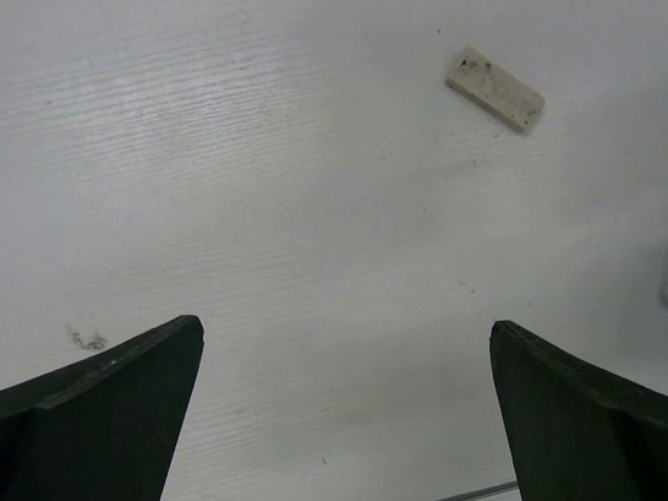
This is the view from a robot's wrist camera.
In the real world, the longest dimension of the pale eraser is about 54 millimeters.
A gripper closing on the pale eraser needs an opening of about 23 millimeters.
The pale eraser has a depth from the camera of 258 millimeters.
